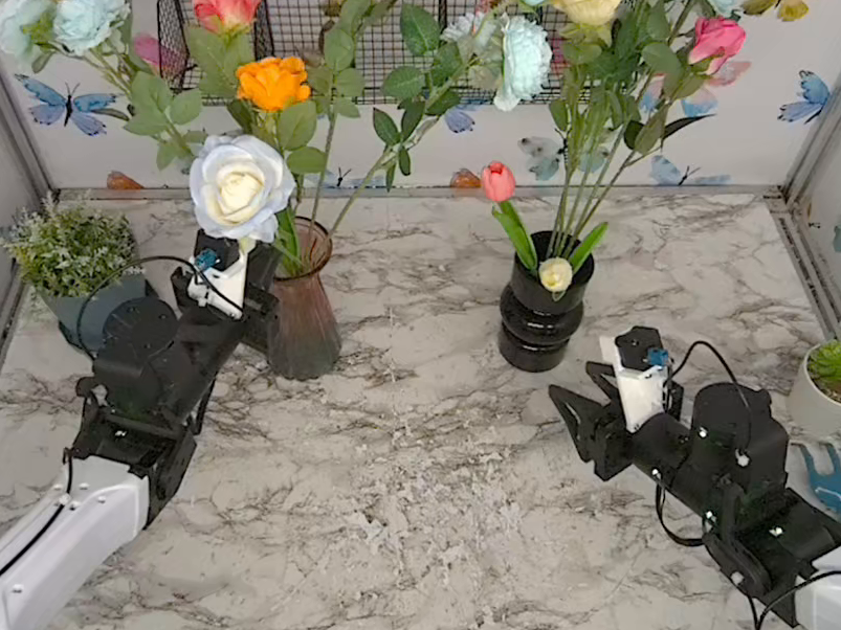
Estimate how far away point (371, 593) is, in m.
0.851
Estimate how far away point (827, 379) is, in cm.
91.9
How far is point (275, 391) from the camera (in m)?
1.012
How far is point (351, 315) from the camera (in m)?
1.102
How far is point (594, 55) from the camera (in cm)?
81.0
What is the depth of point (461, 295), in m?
1.112
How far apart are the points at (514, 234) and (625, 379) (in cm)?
24.9
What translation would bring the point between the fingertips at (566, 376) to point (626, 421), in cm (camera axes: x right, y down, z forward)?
3.2, 2.7, -9.9
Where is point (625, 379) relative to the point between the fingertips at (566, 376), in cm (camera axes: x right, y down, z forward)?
2.8, -1.2, -10.9
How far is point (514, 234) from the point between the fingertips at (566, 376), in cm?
17.7
